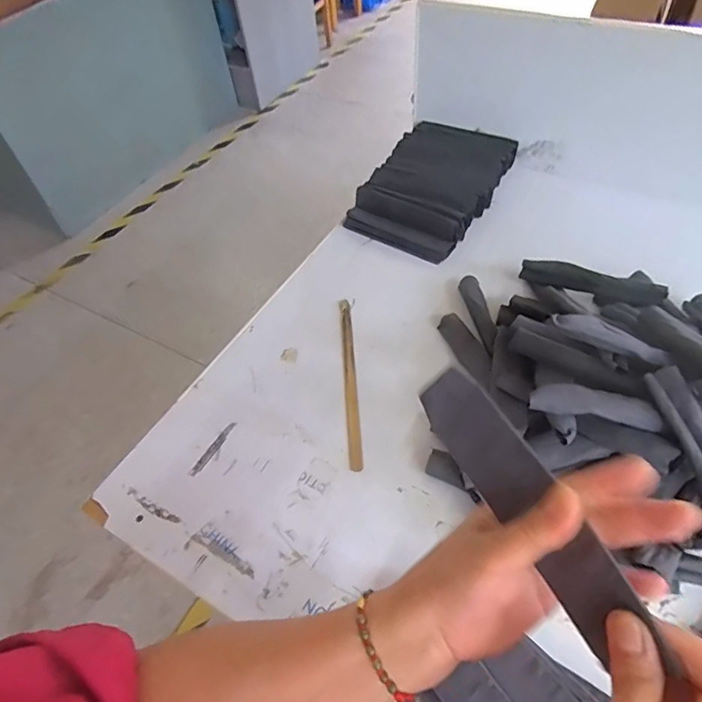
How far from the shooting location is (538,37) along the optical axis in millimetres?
802

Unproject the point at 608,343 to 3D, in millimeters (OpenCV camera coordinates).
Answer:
(264, -7, 516)

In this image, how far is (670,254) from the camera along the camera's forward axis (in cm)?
87.4

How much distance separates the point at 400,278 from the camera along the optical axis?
78.6 cm

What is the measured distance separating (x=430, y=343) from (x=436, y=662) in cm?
45.3

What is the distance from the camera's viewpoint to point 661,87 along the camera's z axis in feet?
2.611

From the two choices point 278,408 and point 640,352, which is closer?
point 640,352

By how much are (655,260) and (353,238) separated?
53.6cm

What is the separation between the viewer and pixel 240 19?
96.91 inches

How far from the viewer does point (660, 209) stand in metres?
0.867

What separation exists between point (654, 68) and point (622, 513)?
80.0 cm

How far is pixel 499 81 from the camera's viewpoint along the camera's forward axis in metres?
0.872

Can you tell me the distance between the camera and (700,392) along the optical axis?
1.596 feet

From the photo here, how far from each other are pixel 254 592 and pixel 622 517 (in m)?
0.376

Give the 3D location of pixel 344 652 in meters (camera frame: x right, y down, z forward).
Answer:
(-0.004, 0.178, 0.297)

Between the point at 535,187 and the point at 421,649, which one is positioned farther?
the point at 535,187

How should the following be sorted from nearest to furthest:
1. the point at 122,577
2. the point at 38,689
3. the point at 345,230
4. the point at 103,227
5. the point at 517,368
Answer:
the point at 38,689 < the point at 517,368 < the point at 345,230 < the point at 122,577 < the point at 103,227

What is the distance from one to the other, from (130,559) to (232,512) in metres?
0.925

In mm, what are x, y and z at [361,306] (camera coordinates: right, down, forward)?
(16, -67, 754)

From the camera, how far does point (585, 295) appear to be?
28.89 inches

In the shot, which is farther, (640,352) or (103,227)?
(103,227)

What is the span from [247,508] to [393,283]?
397 millimetres

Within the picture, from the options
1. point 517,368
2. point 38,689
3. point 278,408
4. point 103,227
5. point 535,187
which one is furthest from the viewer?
point 103,227
